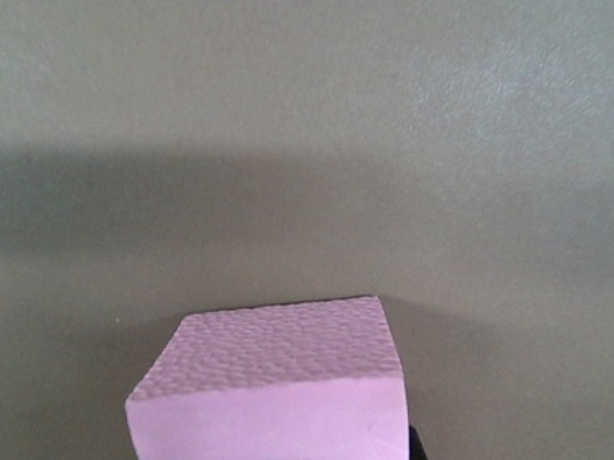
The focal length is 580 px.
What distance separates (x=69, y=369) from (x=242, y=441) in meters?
0.086

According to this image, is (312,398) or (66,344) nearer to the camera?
(312,398)

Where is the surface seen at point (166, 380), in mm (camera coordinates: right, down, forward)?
(-33, 35, 135)

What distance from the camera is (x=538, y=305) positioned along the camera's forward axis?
178 mm

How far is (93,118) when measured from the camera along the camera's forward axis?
0.571ft

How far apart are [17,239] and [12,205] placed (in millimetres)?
11

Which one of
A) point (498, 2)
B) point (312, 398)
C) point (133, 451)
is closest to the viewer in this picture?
point (312, 398)

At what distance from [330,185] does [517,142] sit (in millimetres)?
57

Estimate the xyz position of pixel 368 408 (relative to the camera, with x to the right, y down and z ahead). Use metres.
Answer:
(0.013, 0.038, 0.123)

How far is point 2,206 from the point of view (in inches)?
7.04

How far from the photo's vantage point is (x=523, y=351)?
0.180 metres

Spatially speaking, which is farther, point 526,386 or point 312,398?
point 526,386

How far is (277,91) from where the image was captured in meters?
0.171

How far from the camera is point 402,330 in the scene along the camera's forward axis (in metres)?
0.181

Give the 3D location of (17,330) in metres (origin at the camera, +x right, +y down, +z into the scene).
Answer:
(-0.091, 0.032, 0.185)

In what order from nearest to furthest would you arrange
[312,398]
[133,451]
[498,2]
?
1. [312,398]
2. [498,2]
3. [133,451]

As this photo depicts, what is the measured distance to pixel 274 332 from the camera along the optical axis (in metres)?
0.160

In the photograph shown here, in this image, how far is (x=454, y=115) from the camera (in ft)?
0.559

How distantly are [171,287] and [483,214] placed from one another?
0.099 meters

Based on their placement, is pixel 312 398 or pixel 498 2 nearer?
pixel 312 398

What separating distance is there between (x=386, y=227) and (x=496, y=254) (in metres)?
0.035

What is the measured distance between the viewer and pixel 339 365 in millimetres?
131

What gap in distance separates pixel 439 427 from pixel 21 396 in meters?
0.136
